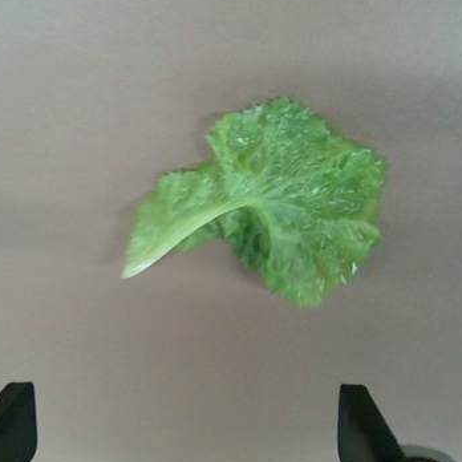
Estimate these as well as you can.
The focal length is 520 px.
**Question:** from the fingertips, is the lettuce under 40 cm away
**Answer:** yes

